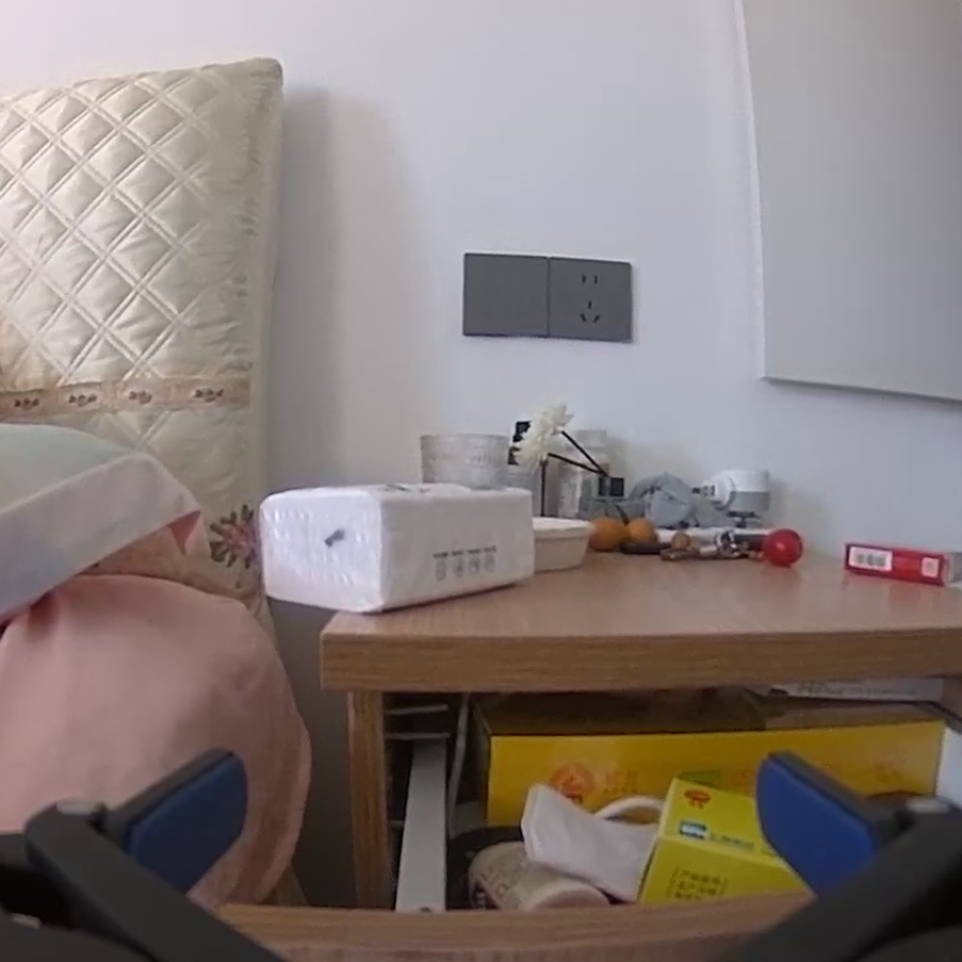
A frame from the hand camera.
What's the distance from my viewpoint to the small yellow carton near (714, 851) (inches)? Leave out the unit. 11.2
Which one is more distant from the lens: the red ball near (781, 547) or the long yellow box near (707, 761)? red ball
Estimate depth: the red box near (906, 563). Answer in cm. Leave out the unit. 50.2
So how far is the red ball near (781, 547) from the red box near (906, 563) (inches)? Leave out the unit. 4.0
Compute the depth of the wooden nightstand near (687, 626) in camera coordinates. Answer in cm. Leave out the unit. 34.9
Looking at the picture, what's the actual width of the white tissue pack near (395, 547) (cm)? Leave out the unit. 5.7
